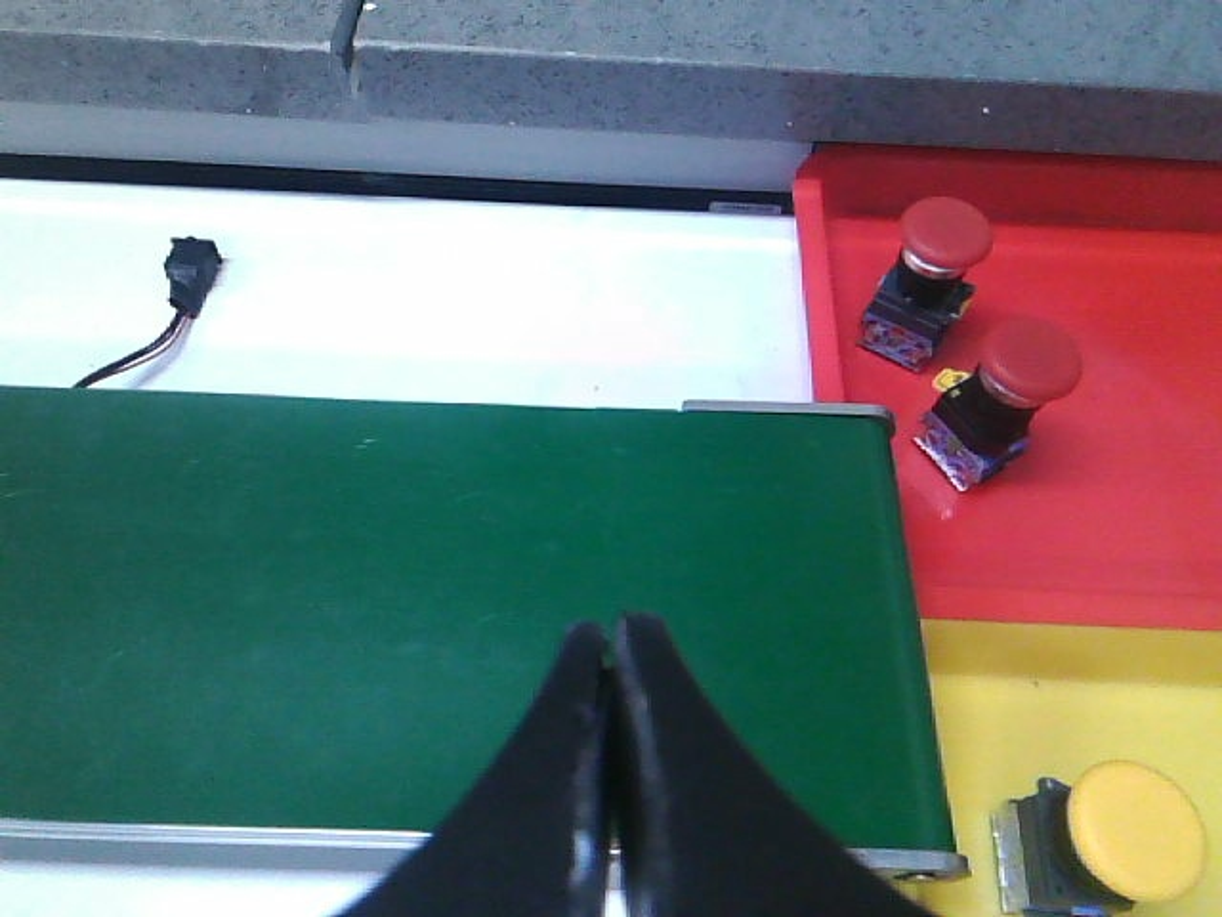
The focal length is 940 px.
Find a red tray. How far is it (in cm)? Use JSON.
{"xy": [1096, 530], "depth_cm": 39.8}
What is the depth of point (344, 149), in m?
0.479
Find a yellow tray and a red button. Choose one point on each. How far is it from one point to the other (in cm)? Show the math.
Yellow tray: pixel (1033, 698), depth ≈ 36.1 cm
Red button: pixel (948, 234), depth ≈ 38.4 cm
Gap in the image plane ≈ 18.4 cm
Depth gap = 38.4 - 36.1 = 2.3 cm
Total distance = √(gap in the image plane² + depth gap²) = √(18.4² + 2.3²) = 18.5 cm
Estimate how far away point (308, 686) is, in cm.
28.8
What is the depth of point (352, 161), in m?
0.487
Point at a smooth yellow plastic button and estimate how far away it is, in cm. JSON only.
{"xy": [1135, 826], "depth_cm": 26.5}
